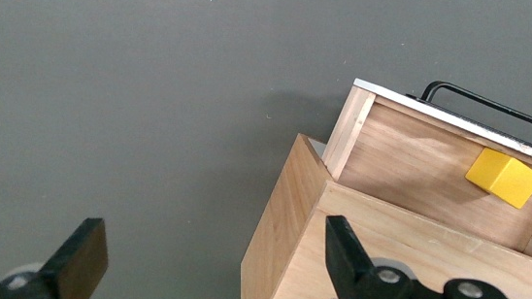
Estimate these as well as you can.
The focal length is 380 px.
> the depth at the block at (502, 175)? Reply in plain English.
The block at (502, 175) is at a depth of 0.431m.
> Does the TCP fall short of the handle at (474, 97) after 0.15m along its heading? (Y/N)
Y
> Shift the hand to face the handle at (474, 97): how much over and up or down? Reply in plain English.
To aim the arm at the handle at (474, 97), jog it 0.290m to the right and 0.039m up.
> Sideways move to line up with the block at (502, 175), please. Reply in plain English.
To line the gripper up with the block at (502, 175), it needs to move 0.312m to the right.
